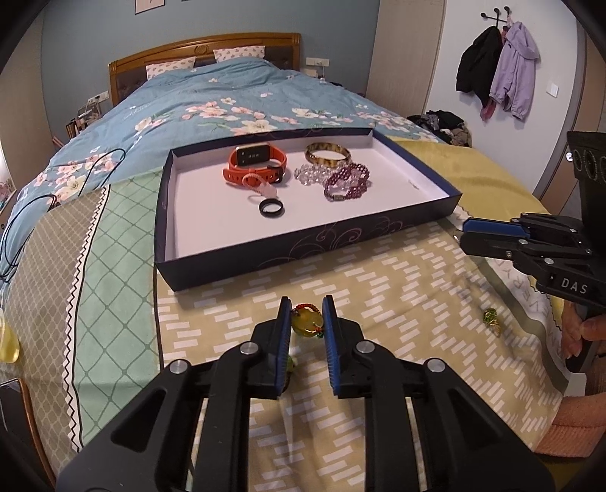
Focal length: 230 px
So how far away from us is the patterned cloth at (x=398, y=288) in this picture, in centimetres?
Answer: 16.5
Estimate depth: the yellow pendant at (x=307, y=326). [centimetres]
Answer: 11.8
How distant is the yellow pendant at (x=307, y=326) from the navy tray at (x=265, y=261), in centimetres?
Answer: 6.1
camera distance: the surface at (x=315, y=157) less than the navy tray at (x=265, y=261)? (yes/no)
Answer: no
